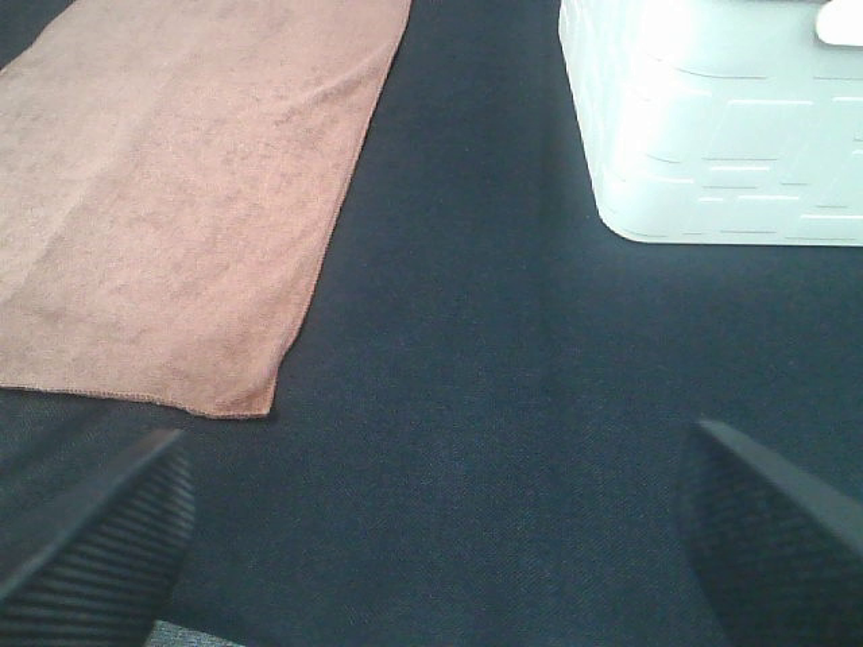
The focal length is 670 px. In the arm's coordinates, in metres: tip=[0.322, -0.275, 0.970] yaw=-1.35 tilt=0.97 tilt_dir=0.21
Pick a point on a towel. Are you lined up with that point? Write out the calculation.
Towel: pixel (177, 189)
Where the gripper would land, going straight down: below the image
Gap right in the image ≈ -0.178 m
Gap up in the image ≈ 0.314 m
Image right, in the arm's axes = (cos(yaw), sin(yaw)) = (cos(-1.35), sin(-1.35)) = (0.219, -0.976)
Image up, in the arm's axes = (-sin(yaw), cos(yaw)) = (0.976, 0.219)
Move = gap right · image right + gap up · image up = -0.178 · (0.219, -0.976) + 0.314 · (0.976, 0.219) = (0.267, 0.242) m
Target = tip + move = (0.322, -0.275) + (0.267, 0.242) = (0.589, -0.033) m
Length of the move = √(0.267² + 0.242²) = 0.360 m
Lined up (within 0.02 m)? 0.360 ≥ 0.02, so no
